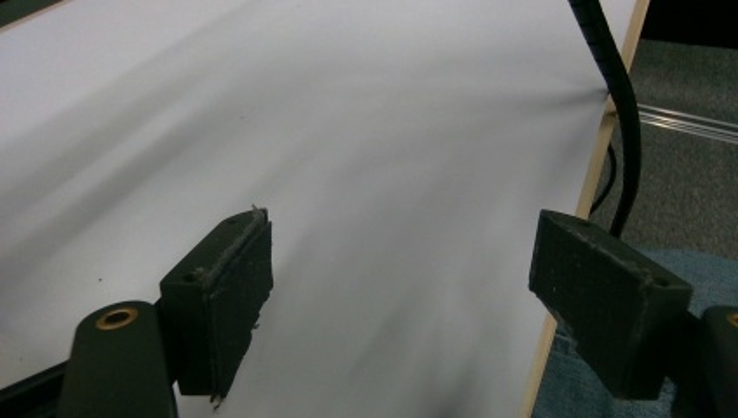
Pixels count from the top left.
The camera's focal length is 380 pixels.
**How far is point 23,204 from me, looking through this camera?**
20.0cm

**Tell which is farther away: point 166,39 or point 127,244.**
point 166,39

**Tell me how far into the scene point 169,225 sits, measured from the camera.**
18.0cm

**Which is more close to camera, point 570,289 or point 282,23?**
point 570,289

